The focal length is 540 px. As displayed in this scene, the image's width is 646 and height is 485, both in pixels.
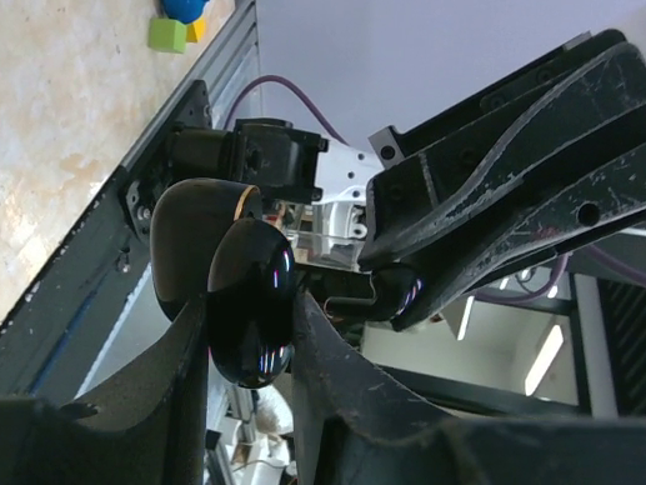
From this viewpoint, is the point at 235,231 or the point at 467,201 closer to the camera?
the point at 235,231

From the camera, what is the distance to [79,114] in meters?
0.38

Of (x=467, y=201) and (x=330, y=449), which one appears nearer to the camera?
(x=330, y=449)

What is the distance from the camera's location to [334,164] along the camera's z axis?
1.685 ft

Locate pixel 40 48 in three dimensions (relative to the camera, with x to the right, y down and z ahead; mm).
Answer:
(-183, -127, 328)

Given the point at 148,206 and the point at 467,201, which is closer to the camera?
the point at 467,201

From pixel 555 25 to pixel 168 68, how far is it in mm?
467

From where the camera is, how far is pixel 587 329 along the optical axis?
513.7 centimetres

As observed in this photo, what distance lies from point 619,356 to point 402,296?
5.21 meters

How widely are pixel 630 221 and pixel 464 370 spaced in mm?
4862

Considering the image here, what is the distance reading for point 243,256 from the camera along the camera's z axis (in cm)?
13.1

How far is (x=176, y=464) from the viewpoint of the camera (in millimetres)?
72

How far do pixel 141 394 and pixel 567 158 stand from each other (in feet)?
0.54

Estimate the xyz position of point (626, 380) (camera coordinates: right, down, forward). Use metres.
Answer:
(2.309, 1.061, 4.466)

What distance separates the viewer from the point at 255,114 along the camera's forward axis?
2.673 ft

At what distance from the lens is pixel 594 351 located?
4968mm

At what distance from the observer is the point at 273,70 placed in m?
0.80

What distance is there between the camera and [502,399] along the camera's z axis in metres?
4.56

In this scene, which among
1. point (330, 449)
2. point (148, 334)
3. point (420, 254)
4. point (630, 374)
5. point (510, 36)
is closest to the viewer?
point (330, 449)

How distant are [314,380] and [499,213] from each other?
10.8 centimetres

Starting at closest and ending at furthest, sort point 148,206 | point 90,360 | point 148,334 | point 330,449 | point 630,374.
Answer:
point 330,449 → point 90,360 → point 148,206 → point 148,334 → point 630,374

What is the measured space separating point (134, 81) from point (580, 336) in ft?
17.50

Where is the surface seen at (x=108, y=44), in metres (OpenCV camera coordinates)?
(-0.169, -0.156, 0.405)
